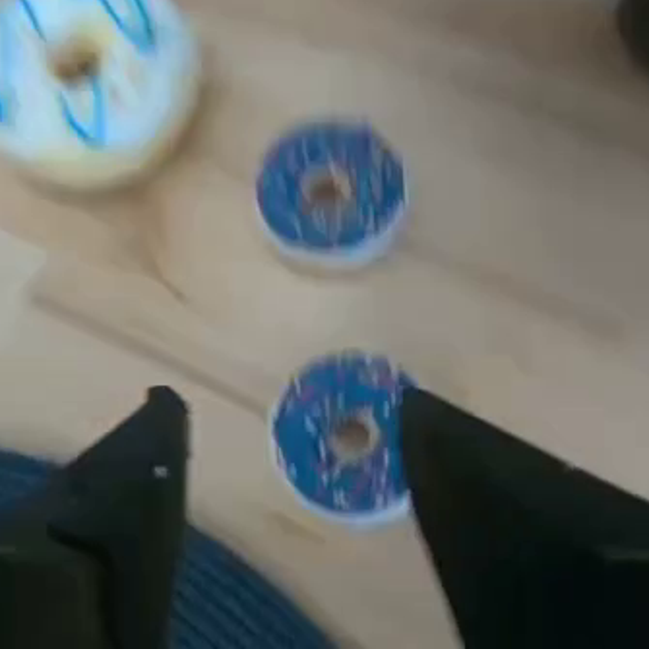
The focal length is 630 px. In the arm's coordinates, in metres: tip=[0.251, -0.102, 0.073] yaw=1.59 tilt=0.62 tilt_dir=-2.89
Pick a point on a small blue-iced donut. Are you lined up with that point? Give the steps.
Small blue-iced donut: at (336, 434)
Spot straight below the gripper: (316, 431)
Offset right in the picture ≈ 0.006 m
Offset up in the picture ≈ -0.001 m
Picture right, in the arm's axes = (cos(yaw), sin(yaw)) = (cos(1.59), sin(1.59)) = (-0.019, 1.000)
Picture up, in the arm's axes = (-sin(yaw), cos(yaw)) = (-1.000, -0.019)
Move = offset right × picture right + offset up × picture up = 0.006 × (-0.019, 1.000) + (-0.001) × (-1.000, -0.019) = (0.001, 0.006) m
Goal = tip + move = (0.251, -0.102) + (0.001, 0.006) = (0.252, -0.096) m
Length of the move = √(0.001² + 0.006²) = 0.006 m
Lined up (within 0.02 m)? 0.006 < 0.02, so yes
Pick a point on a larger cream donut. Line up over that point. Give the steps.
Larger cream donut: at (82, 68)
Spot straight below the gripper: (316, 431)
Offset right in the picture ≈ -0.072 m
Offset up in the picture ≈ 0.116 m
Picture right, in the arm's axes = (cos(yaw), sin(yaw)) = (cos(1.59), sin(1.59)) = (-0.019, 1.000)
Picture up, in the arm's axes = (-sin(yaw), cos(yaw)) = (-1.000, -0.019)
Move = offset right × picture right + offset up × picture up = -0.072 × (-0.019, 1.000) + 0.116 × (-1.000, -0.019) = (-0.115, -0.074) m
Goal = tip + move = (0.251, -0.102) + (-0.115, -0.074) = (0.136, -0.176) m
Length of the move = √((-0.115)² + (-0.074)²) = 0.137 m
Lined up before moving (within 0.02 m)? 0.137 ≥ 0.02, so no
